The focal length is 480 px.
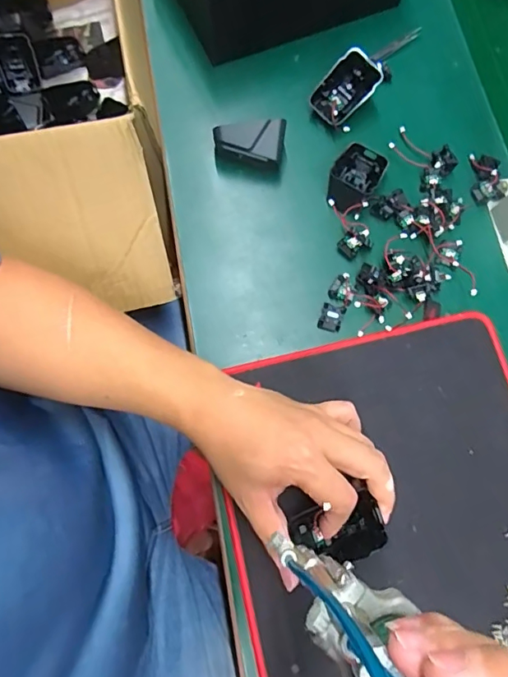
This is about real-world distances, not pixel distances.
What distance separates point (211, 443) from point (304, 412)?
0.07 metres

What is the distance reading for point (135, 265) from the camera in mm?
464

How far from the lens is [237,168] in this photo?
0.46 meters

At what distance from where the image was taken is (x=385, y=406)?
424mm

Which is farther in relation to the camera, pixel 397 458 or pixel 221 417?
pixel 397 458

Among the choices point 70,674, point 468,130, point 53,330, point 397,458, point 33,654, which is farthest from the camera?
point 468,130

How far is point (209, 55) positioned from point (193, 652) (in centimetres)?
59.5

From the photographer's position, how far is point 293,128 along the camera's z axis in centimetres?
47.4

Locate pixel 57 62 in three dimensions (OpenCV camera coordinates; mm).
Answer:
(-263, -370, 619)

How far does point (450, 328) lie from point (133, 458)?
1.194 feet

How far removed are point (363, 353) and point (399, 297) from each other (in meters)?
0.06

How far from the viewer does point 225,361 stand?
0.43m

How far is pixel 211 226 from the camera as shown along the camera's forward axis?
45.6 cm

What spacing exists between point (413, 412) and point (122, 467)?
27.5 centimetres

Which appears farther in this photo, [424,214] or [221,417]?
[424,214]

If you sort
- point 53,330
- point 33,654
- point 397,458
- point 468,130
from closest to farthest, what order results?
1. point 33,654
2. point 53,330
3. point 397,458
4. point 468,130

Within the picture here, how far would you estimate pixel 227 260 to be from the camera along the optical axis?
1.476 feet

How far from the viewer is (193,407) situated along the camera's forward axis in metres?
0.37

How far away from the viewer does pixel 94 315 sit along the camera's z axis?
0.38m

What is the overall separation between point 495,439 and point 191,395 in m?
0.26

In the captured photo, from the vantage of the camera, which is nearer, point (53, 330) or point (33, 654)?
point (33, 654)

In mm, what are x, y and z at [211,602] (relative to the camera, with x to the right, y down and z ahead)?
(-44, 278, 555)

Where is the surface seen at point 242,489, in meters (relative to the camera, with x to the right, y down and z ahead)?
(-0.008, 0.106, 0.361)
